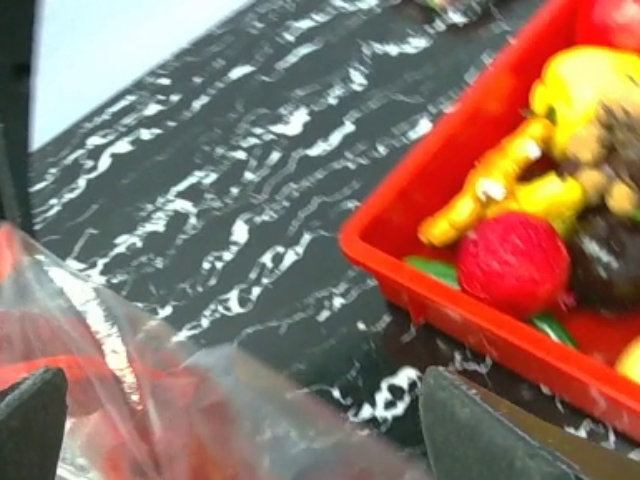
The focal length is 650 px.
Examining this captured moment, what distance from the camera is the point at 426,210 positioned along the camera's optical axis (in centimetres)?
50.2

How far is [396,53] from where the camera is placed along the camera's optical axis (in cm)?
69.4

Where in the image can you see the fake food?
[185,454]

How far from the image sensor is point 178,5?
82.6 cm

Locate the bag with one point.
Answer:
(260, 472)

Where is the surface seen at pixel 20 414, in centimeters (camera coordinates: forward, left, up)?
(11.2, 5.5, -3.2)

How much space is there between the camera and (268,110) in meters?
0.693

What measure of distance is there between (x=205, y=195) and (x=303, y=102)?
0.144 metres

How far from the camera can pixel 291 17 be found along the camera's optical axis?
788 millimetres

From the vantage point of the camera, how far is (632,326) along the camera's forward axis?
0.436m

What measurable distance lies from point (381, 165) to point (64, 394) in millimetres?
484

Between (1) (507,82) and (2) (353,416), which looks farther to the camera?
(1) (507,82)

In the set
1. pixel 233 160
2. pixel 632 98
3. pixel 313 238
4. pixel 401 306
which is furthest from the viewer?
pixel 233 160

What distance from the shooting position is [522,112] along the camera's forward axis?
0.547 m

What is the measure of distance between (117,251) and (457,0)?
0.434 meters

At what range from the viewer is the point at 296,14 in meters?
0.789

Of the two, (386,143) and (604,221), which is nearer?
(604,221)

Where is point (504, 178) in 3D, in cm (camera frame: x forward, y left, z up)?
(44.2, -11.9, 3.9)

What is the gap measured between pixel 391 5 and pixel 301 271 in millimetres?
358
